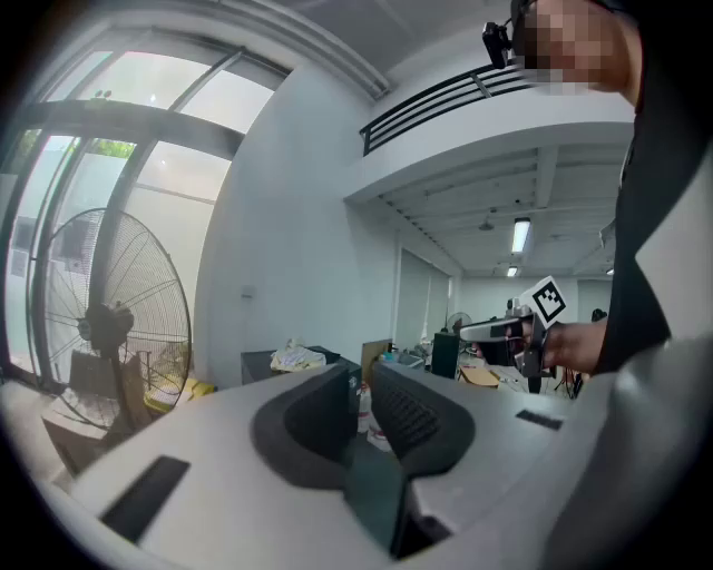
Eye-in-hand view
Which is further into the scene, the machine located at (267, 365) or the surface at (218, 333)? The surface at (218, 333).
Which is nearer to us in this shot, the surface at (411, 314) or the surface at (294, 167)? The surface at (294, 167).
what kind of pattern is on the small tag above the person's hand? a black and white square code
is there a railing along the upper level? yes, a dark railing runs along the upper level.
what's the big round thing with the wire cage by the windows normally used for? blowing air to cool people
